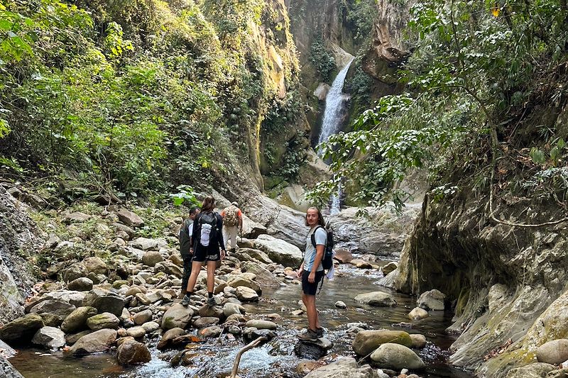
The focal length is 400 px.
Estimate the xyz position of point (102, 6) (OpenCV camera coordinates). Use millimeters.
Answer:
(-6434, -6497, 14016)

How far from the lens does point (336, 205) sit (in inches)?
955

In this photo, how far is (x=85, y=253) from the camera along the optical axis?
7.23 m

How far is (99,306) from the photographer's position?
5480 millimetres

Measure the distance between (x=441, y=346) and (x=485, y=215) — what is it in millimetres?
1988

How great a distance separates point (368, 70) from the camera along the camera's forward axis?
28.3 m

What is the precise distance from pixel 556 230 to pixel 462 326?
7.99 ft

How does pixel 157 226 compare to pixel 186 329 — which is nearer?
pixel 186 329

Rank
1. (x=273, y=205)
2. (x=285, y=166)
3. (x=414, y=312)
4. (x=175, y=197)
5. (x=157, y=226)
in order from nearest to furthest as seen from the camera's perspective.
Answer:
(x=414, y=312) → (x=157, y=226) → (x=175, y=197) → (x=273, y=205) → (x=285, y=166)

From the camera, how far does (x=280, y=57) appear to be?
83.8 feet

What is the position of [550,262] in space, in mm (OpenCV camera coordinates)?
(3097, 849, 4590)

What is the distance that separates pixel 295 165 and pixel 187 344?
71.6ft

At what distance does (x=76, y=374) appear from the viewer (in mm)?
4082

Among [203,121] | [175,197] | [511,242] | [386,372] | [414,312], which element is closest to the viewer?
[386,372]

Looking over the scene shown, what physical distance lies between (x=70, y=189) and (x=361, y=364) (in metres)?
8.58

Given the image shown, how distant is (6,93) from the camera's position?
359 inches

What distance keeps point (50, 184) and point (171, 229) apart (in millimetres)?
3164

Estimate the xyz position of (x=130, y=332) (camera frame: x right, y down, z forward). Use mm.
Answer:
(-2007, 1881, 5184)

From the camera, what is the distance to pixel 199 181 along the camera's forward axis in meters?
15.4

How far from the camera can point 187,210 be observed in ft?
44.2

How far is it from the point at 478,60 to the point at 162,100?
10538mm

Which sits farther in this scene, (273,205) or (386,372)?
(273,205)
